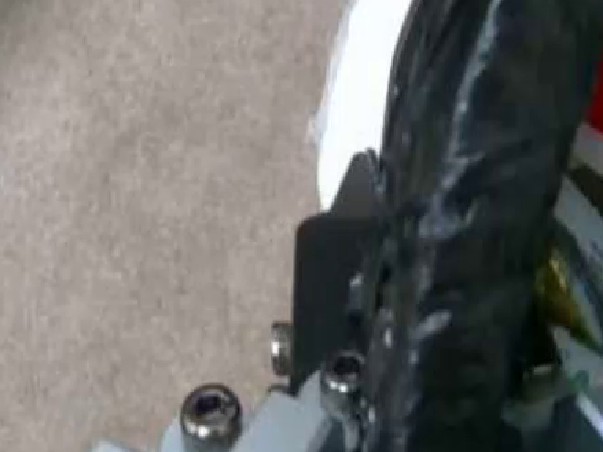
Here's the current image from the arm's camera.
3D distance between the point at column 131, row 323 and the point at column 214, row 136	10.1 cm.
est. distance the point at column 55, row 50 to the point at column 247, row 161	15.8 cm.
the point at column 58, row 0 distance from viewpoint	47.2 cm.
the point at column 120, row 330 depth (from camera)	41.0 cm.
